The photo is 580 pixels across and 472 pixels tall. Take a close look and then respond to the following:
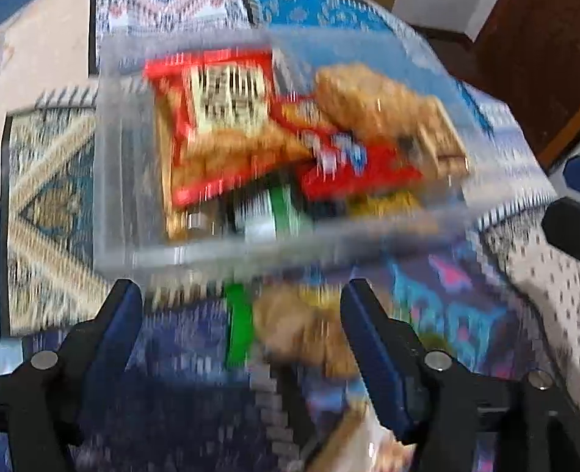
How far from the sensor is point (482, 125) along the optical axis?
0.395 m

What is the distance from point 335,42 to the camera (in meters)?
0.334

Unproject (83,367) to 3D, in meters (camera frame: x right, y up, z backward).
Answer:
(-0.044, -0.031, -0.071)

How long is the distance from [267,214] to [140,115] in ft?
0.440

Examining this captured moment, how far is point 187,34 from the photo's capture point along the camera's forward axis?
309 mm

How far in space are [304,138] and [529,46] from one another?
2002 millimetres

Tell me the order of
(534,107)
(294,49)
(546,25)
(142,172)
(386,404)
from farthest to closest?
(534,107) > (546,25) > (294,49) > (142,172) > (386,404)

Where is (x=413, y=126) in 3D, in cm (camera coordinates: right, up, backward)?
(8.8, 7.4, -24.5)

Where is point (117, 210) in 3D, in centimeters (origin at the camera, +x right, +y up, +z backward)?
(-7.9, 1.0, -16.0)

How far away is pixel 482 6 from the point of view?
1650mm

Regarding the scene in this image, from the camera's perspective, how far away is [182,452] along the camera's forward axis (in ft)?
0.550

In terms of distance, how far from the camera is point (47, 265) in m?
0.204

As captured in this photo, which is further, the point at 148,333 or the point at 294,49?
the point at 294,49

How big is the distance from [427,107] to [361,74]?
0.057m

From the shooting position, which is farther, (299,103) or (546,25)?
(546,25)

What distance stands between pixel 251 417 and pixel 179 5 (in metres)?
0.373

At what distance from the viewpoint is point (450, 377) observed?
0.244 feet

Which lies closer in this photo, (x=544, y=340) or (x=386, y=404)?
(x=386, y=404)

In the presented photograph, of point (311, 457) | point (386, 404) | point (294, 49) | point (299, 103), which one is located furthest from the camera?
point (294, 49)

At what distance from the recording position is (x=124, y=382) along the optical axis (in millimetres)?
181

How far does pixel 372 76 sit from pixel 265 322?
0.600 ft

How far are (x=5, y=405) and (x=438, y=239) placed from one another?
0.879ft

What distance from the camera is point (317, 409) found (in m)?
0.196
